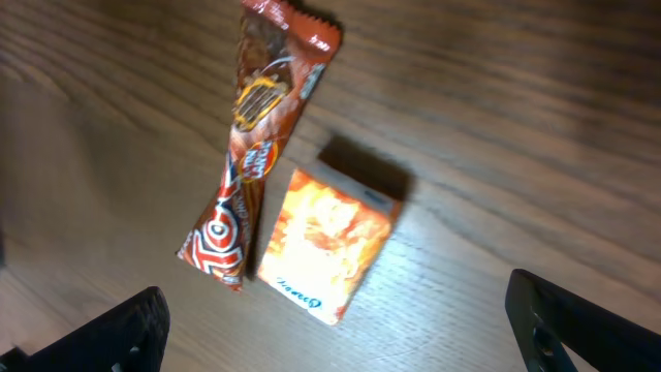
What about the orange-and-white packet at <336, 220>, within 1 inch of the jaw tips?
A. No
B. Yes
A.
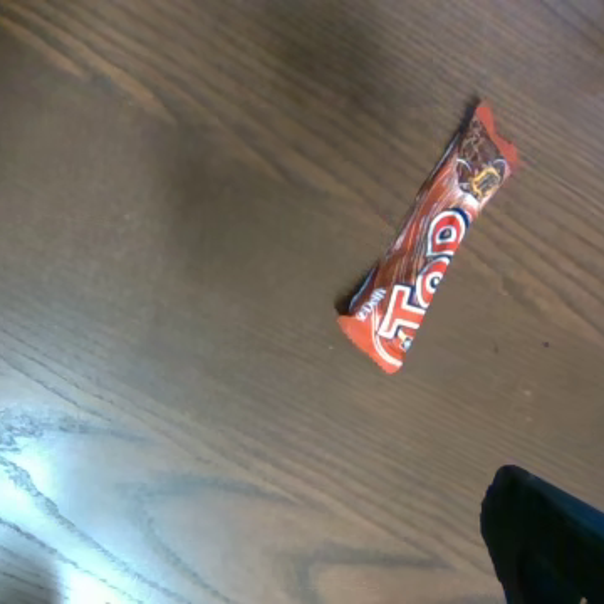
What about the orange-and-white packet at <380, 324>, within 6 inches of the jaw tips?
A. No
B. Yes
A.
